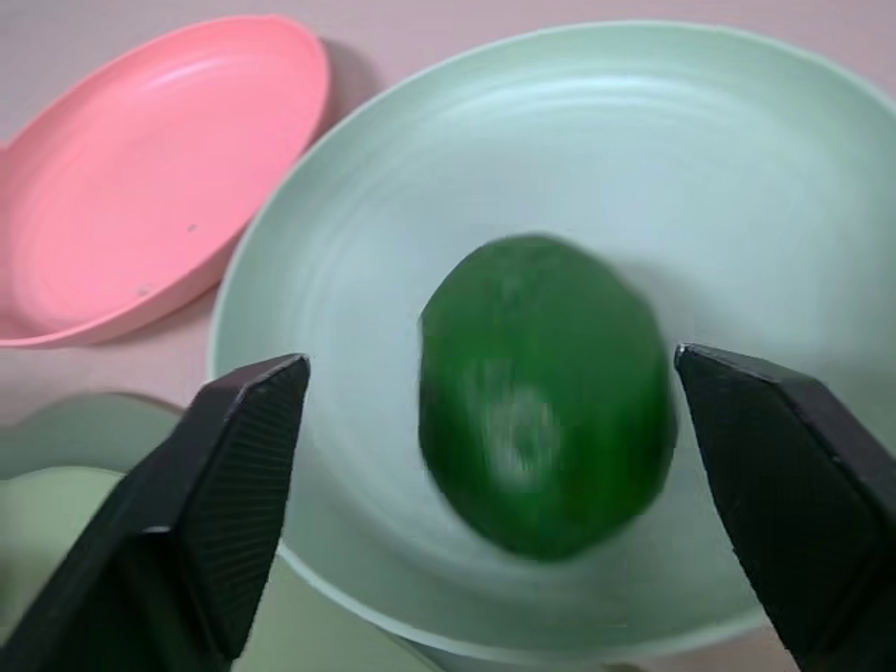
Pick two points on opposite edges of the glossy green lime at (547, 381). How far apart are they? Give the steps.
True size ≈ 6.8 cm
Endpoints: (547, 237), (547, 562)
Size in pixels = 562 − 237 = 325 px
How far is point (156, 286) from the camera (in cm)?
21.9
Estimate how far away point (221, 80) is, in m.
0.294
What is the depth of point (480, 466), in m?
0.099
